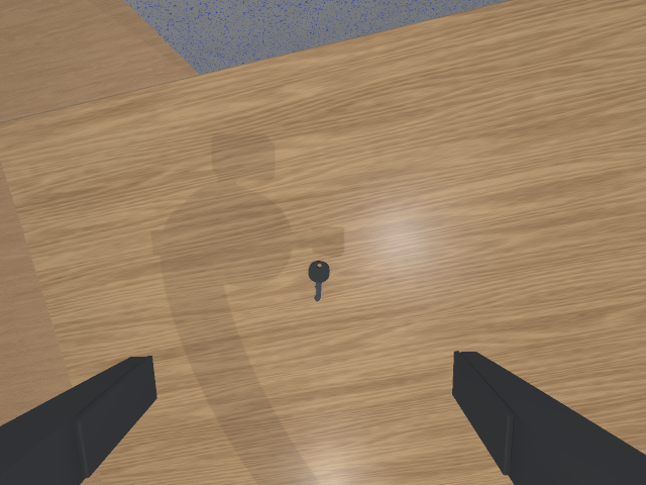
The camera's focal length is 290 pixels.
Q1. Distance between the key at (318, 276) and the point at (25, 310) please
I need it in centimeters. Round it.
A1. 154cm

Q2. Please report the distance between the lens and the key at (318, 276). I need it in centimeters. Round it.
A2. 27cm

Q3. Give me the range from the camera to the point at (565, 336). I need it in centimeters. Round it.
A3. 27cm

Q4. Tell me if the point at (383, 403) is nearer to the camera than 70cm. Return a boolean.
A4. True

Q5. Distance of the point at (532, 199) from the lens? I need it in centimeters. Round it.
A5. 25cm

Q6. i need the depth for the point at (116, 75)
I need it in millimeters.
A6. 1067mm

